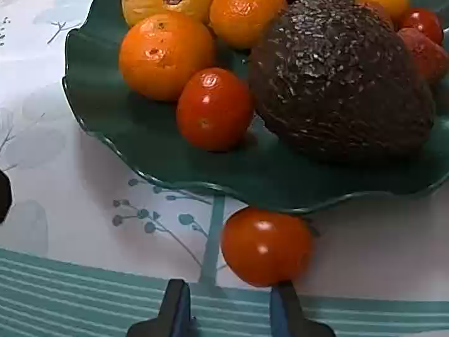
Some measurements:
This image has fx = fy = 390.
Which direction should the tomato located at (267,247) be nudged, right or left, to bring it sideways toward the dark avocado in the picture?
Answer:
right
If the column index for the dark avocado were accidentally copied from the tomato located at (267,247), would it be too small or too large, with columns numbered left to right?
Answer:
too small
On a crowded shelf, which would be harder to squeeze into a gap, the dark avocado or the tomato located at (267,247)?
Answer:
the dark avocado
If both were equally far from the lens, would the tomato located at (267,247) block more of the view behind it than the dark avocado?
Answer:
no
